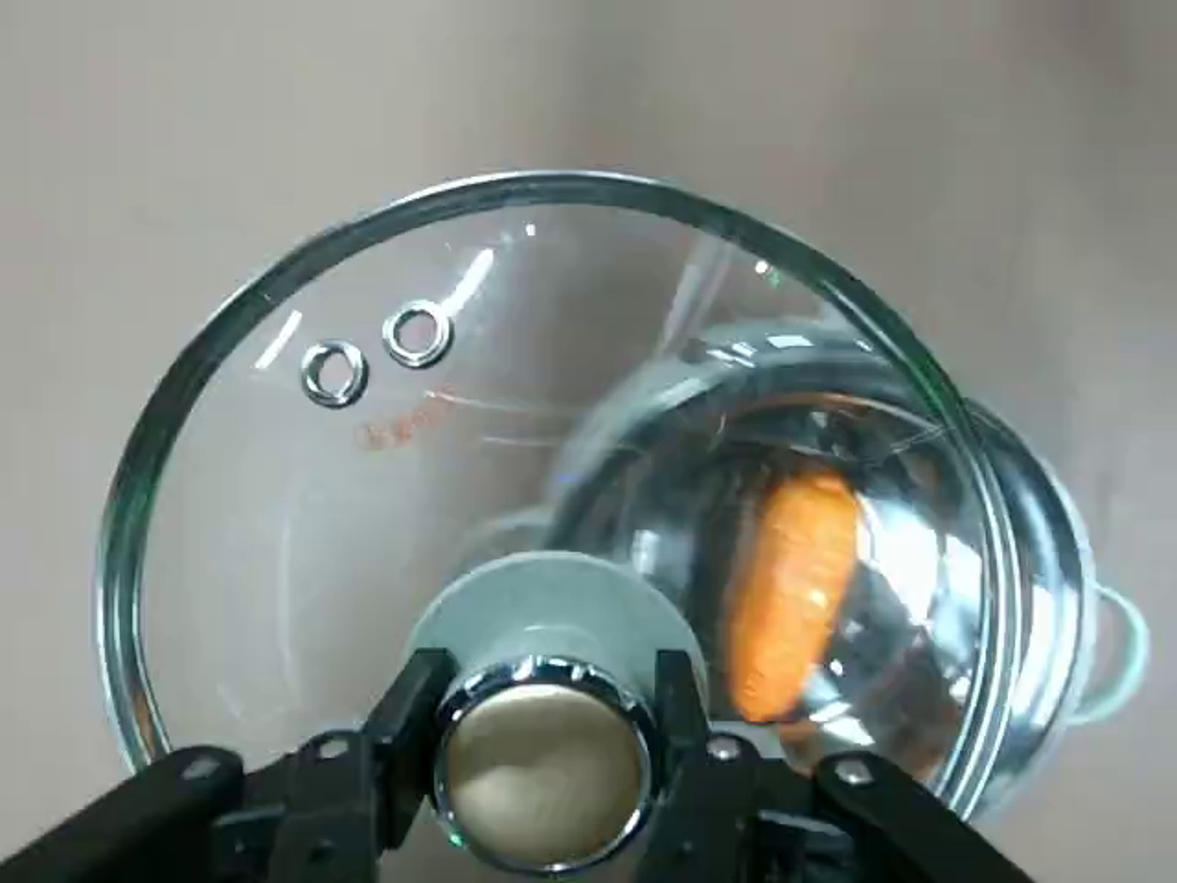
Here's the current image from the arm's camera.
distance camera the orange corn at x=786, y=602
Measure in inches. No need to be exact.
10
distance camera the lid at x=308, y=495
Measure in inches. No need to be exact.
9
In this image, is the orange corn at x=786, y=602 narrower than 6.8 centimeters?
Yes.
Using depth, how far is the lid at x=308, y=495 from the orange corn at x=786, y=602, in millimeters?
165
